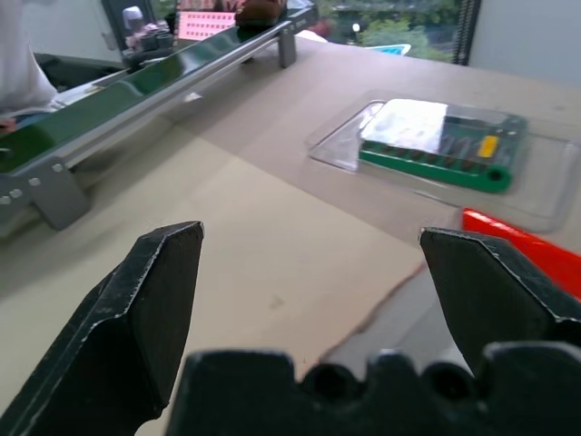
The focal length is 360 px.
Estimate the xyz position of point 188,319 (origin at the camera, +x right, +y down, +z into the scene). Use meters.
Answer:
(-0.024, 0.025, 0.087)

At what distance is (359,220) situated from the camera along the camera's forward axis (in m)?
0.328

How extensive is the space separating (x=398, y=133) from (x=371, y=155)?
0.040 meters

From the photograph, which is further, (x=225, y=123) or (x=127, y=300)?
(x=225, y=123)

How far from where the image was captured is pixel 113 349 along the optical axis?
59mm

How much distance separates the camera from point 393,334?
0.780 feet

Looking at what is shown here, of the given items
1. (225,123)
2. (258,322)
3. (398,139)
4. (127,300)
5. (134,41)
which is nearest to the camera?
(127,300)

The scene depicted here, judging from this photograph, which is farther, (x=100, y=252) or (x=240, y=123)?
(x=240, y=123)

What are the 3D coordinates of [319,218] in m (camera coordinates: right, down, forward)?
(0.031, 0.000, 0.338)

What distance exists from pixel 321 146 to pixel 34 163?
291mm

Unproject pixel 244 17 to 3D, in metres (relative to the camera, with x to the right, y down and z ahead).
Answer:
(-0.066, -0.316, 0.562)

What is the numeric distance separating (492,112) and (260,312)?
37.0 centimetres

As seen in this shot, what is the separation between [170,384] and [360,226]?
0.877 feet

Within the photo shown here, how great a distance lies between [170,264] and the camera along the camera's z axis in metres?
0.076

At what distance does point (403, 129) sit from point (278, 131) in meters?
0.164

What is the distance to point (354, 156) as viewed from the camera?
1.326 feet

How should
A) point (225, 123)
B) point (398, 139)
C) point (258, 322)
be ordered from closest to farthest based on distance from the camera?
point (258, 322) < point (398, 139) < point (225, 123)

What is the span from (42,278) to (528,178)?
45.2cm

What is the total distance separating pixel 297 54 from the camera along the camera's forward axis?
68.8 centimetres

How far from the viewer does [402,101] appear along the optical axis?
1.486ft

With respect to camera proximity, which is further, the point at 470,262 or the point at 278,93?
the point at 278,93

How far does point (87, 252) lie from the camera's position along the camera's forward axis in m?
0.339

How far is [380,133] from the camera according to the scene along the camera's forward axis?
385 mm
